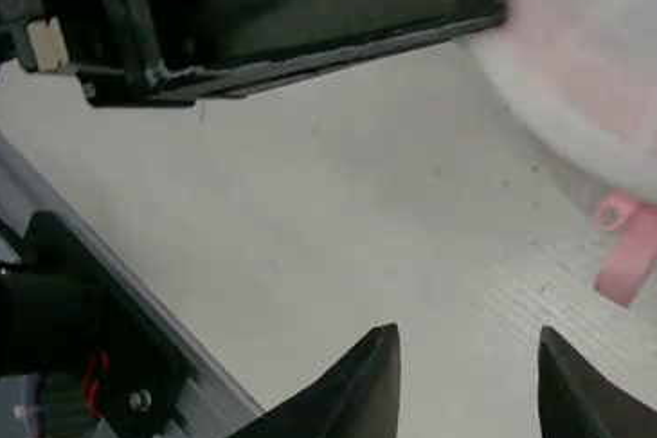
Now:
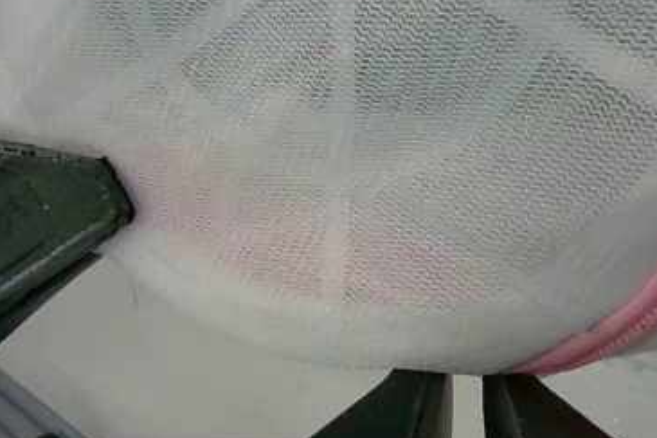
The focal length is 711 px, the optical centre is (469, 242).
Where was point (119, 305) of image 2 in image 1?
[180, 114]
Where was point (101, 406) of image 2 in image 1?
[119, 201]
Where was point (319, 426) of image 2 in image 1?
on the gripper
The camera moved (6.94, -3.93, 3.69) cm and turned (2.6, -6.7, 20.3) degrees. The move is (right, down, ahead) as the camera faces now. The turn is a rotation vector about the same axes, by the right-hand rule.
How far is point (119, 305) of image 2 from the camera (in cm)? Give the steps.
In image 1: (180, 114)
Lens distortion: small
With the camera's turn undone = (180, 114) rotated by (-2.6, 6.7, -20.3) degrees = (253, 240)
Disparity in x = 253 - 119 = 134 px
Pixels from centre = 253 - 469 = -216 px
Depth = (focal length * move right - pixels from centre * move ahead) / disparity = (711 * 6.94 - (-216) * 3.69) / 134 = (4934.34 - (-797.04)) / 134 = 5731.38 / 134 = 42.8 cm
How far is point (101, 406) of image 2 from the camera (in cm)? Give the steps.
In image 1: (119, 201)
Lens distortion: small
With the camera's turn undone = (119, 201) rotated by (-2.6, 6.7, -20.3) degrees = (228, 338)
Disparity in x = 228 - 101 = 127 px
Pixels from centre = 228 - 469 = -241 px
Depth = (focal length * move right - pixels from centre * move ahead) / disparity = (711 * 6.94 - (-241) * 3.69) / 127 = (4934.34 - (-889.29)) / 127 = 5823.63 / 127 = 45.9 cm
